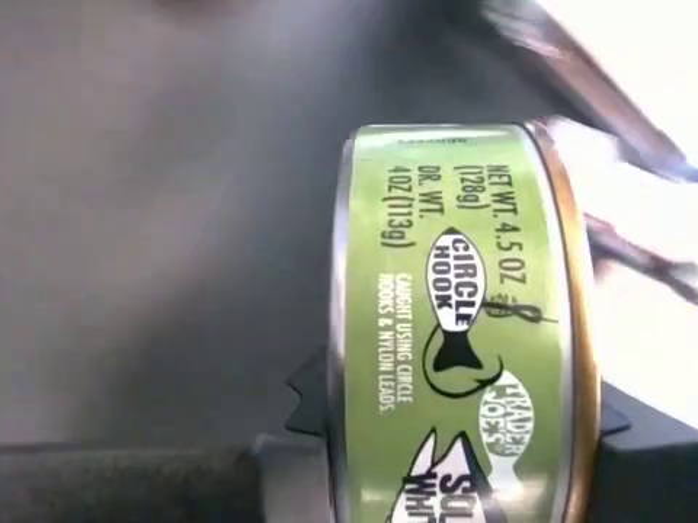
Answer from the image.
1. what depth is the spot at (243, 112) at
That's 0.316 m.
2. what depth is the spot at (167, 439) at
That's 0.270 m.
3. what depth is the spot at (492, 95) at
That's 0.412 m.
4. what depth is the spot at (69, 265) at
That's 0.262 m.
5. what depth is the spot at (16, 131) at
That's 0.260 m.
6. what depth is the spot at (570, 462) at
That's 0.060 m.
